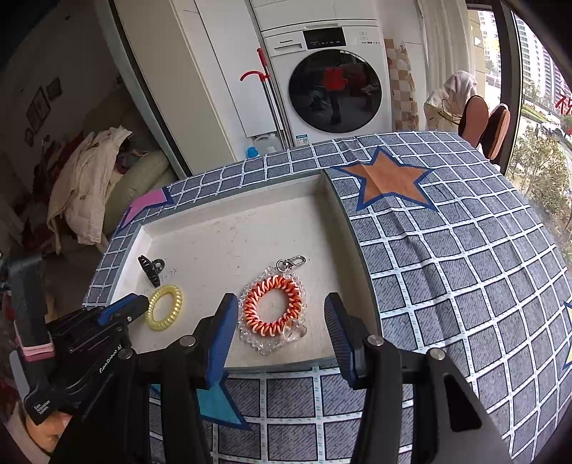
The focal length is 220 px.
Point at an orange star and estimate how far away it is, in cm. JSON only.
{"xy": [382, 177], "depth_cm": 27.1}
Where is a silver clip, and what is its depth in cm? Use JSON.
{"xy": [285, 265], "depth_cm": 21.6}
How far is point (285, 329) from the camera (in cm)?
16.7
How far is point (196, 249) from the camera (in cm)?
26.8
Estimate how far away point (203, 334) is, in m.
0.08
